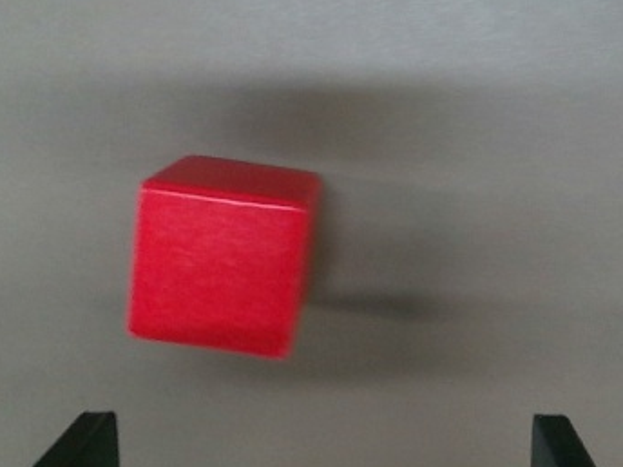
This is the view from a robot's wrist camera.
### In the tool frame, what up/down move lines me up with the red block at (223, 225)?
1.6 in up.

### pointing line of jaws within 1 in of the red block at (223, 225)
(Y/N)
N.

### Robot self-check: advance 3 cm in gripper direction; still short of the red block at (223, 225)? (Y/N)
Y.

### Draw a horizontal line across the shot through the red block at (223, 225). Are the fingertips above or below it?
Below.

